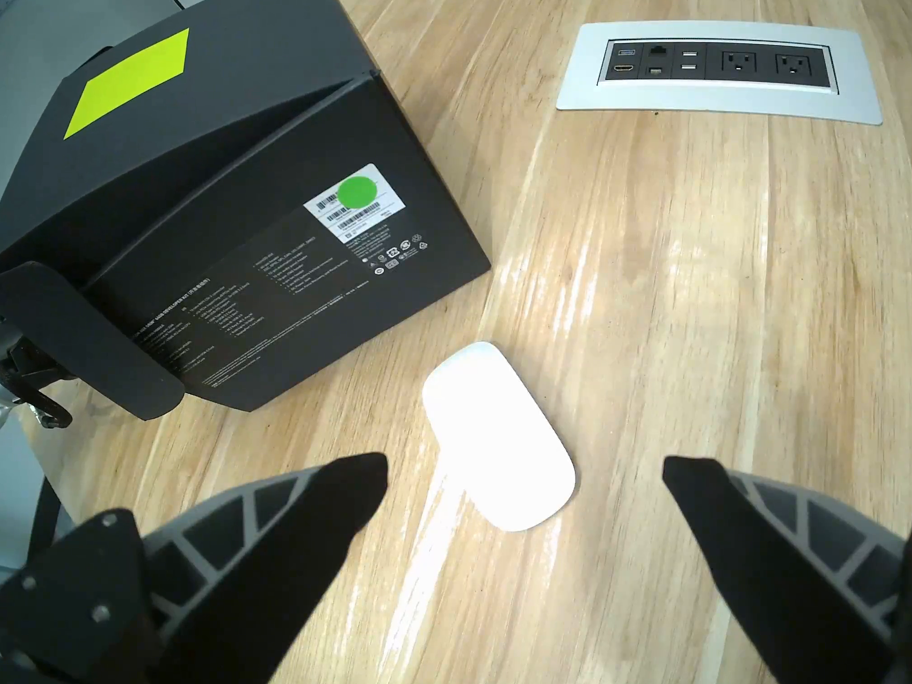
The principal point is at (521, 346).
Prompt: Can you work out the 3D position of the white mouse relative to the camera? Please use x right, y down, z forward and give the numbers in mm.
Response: [-11, 59, 247]

